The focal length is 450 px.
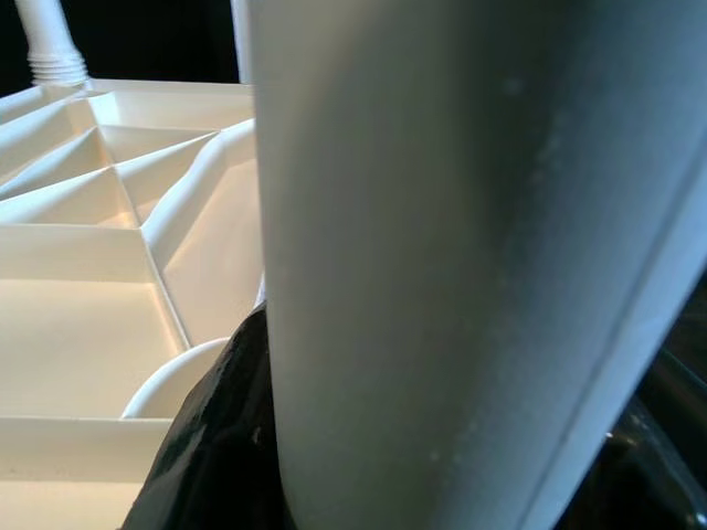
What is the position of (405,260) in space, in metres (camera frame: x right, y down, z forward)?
(0.006, 0.000, 0.047)

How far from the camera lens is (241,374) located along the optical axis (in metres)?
0.06

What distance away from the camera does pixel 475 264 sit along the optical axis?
0.05m

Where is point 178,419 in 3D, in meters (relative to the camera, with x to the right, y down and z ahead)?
(-0.025, 0.023, 0.063)

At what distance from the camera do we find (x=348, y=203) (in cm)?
4.8

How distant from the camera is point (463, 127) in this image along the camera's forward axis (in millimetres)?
41

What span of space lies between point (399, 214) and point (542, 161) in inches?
0.57

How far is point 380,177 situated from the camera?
0.147 ft

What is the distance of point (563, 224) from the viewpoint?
0.146ft

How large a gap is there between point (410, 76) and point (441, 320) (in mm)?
26

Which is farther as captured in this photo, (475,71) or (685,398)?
(685,398)

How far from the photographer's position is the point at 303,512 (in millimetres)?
61

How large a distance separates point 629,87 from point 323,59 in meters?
0.03

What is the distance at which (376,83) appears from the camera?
42 mm

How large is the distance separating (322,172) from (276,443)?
0.121 feet

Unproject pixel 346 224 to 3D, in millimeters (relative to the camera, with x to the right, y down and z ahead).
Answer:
(-1, -4, 48)

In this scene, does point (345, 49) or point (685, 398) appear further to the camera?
point (685, 398)

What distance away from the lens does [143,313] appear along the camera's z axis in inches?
7.85
